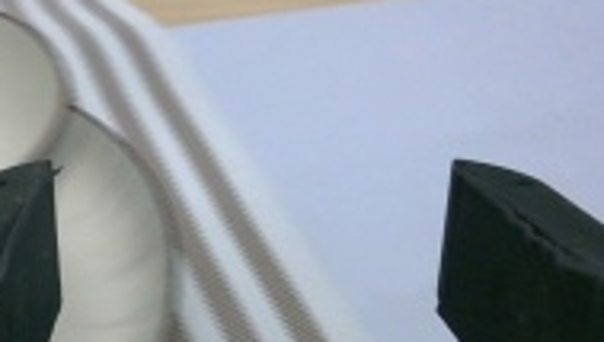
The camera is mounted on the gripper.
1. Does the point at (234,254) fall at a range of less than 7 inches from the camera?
no
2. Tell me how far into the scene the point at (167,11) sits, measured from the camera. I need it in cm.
Roughly 41.3 centimetres from the viewpoint.
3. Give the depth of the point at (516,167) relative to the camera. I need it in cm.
Close to 34.5 centimetres.
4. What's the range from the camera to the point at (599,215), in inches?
13.1 inches.
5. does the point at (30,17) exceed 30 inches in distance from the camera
no
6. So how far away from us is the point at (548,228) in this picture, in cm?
The point at (548,228) sits about 8.6 centimetres away.
